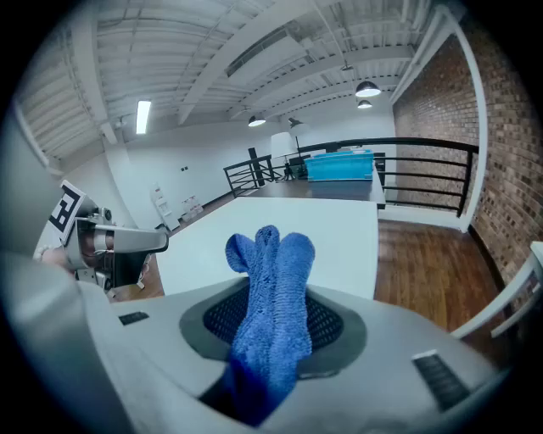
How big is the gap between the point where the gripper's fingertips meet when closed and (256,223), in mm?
364

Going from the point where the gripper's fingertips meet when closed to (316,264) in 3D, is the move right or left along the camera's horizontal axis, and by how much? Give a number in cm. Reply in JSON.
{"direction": "right", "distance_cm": 9.5}

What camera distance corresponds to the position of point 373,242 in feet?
0.805

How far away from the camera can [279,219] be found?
0.453m

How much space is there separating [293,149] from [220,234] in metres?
0.784

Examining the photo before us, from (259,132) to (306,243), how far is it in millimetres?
6279

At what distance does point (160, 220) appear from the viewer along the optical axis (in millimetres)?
2913

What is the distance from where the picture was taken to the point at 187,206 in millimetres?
3505

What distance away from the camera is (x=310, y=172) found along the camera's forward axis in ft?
2.537

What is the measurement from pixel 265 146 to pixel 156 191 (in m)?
4.643

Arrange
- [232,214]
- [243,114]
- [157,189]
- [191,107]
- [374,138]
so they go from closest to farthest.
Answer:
[232,214]
[374,138]
[191,107]
[157,189]
[243,114]

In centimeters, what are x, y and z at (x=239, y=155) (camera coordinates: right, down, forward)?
(-130.1, -234.8, 462.5)

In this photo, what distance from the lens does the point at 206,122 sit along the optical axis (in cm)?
361.4

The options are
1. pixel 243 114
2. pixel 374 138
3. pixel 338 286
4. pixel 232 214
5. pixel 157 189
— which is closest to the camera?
pixel 338 286

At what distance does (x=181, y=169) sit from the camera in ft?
11.010

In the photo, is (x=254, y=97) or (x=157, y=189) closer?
(x=157, y=189)

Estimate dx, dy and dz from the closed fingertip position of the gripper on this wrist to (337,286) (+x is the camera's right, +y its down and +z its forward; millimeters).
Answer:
(118, 69, 85)

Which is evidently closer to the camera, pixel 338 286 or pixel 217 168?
pixel 338 286

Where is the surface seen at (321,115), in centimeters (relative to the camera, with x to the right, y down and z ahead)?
(191.0, -398.5, 413.9)

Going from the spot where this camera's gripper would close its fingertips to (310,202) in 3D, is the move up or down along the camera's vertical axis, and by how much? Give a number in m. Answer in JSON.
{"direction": "up", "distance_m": 0.109}

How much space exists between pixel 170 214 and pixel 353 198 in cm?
415.6

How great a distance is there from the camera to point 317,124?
4362mm

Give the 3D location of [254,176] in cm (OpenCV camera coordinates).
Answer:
(-53.8, -115.9, 368.0)

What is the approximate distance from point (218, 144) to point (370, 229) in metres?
5.082

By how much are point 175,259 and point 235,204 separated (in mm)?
445

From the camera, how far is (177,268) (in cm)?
32.3

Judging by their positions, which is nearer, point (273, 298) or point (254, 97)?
point (273, 298)
